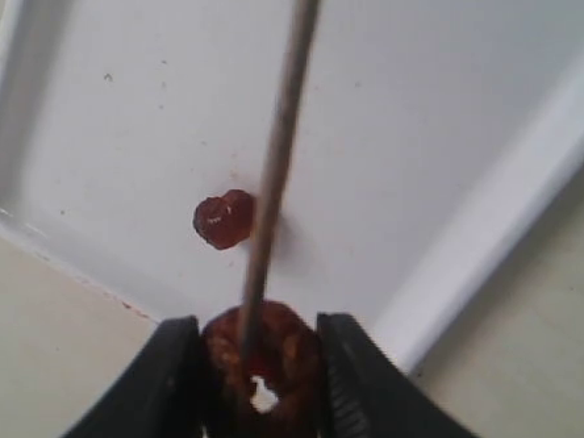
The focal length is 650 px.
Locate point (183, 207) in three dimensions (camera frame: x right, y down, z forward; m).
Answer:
(-0.042, -0.005, 0.250)

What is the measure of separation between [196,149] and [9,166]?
0.273ft

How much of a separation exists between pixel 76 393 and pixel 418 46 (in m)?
0.225

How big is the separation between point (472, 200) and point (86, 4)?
151 mm

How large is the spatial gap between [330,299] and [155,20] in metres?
0.122

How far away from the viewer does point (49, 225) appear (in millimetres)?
269

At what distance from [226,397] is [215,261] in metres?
0.155

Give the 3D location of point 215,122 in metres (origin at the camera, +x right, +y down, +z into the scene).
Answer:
(-0.028, -0.035, 0.232)

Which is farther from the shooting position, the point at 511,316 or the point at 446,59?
the point at 511,316

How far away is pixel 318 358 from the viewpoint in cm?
10.9

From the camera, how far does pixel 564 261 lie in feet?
0.745

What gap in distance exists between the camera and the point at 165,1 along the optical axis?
21.7cm

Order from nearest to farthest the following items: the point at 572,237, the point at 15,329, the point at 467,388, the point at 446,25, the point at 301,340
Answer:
the point at 301,340 < the point at 446,25 < the point at 572,237 < the point at 467,388 < the point at 15,329

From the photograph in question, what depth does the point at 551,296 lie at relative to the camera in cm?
23.4

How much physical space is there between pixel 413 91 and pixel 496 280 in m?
0.075

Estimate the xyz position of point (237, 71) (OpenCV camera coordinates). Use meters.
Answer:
(-0.019, -0.051, 0.222)

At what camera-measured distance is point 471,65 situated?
0.205 m

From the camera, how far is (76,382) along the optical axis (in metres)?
0.307

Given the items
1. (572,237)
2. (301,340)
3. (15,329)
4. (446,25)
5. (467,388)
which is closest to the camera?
(301,340)

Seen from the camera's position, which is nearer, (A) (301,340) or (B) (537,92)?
(A) (301,340)

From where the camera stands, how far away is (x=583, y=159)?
207mm

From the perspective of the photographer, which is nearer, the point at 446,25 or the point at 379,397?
the point at 379,397

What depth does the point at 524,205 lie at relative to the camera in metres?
0.217
